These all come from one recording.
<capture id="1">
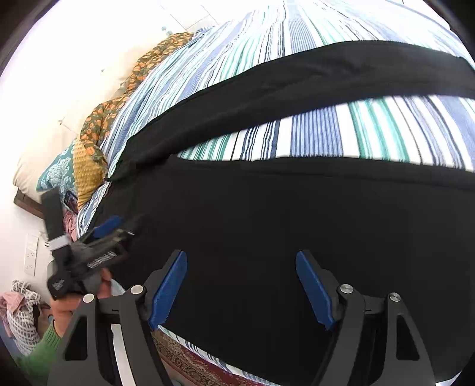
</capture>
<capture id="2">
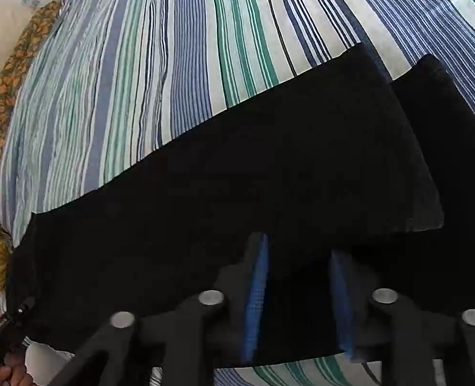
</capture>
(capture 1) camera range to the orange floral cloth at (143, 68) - 29 inches
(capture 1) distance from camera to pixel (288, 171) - 6 inches
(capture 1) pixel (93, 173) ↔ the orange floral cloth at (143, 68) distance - 29 inches
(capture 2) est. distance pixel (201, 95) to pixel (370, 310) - 9 inches
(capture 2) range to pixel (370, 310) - 3 inches
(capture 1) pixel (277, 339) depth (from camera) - 4 inches
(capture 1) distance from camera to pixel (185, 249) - 7 inches
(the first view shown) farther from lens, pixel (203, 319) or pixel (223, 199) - pixel (223, 199)
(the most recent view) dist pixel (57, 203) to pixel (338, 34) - 21 inches
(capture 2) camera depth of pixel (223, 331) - 3 inches
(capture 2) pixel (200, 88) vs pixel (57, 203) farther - pixel (57, 203)
